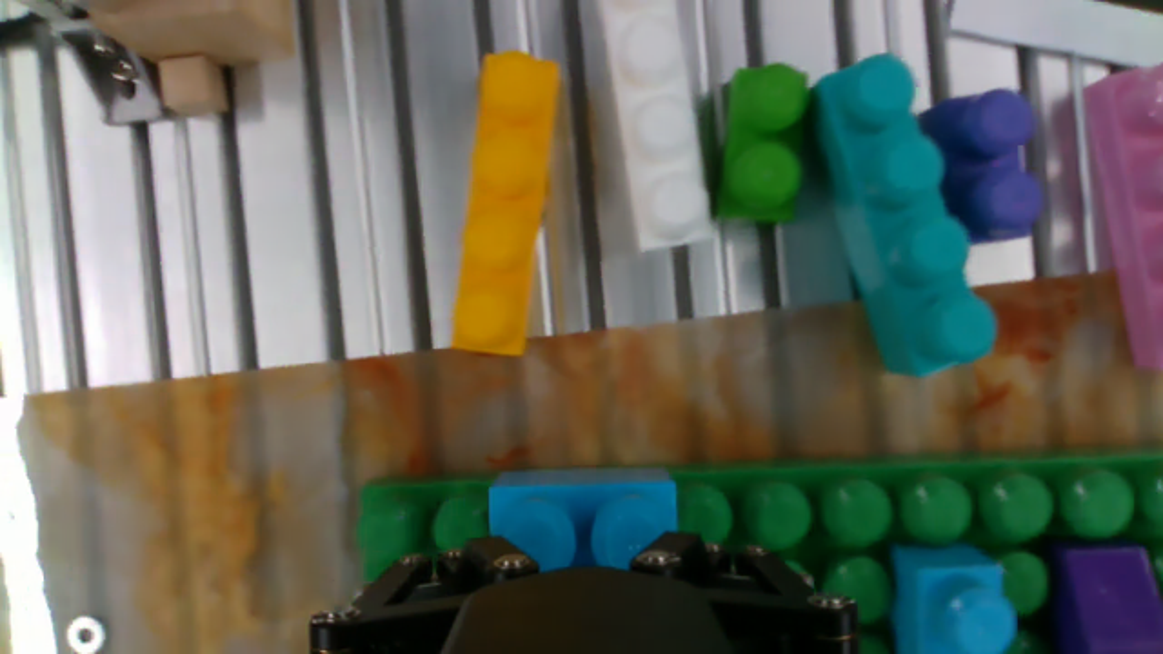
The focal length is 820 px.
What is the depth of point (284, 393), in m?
0.38
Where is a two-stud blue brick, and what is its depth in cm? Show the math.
Location: (954, 618)
Edge pixels: (896, 599), (1007, 599)
Apparent size = 1007 - 896 = 111 px
Actual size ≈ 4.4 cm
Distance = focal length × actual size / apparent size = 820 × 4.4 / 111 = 32.5 cm
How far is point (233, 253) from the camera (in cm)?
38.1
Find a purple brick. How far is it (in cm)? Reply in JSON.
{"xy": [1109, 607], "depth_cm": 31.7}
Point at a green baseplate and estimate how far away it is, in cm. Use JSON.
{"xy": [825, 511], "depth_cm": 33.8}
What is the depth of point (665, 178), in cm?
33.7
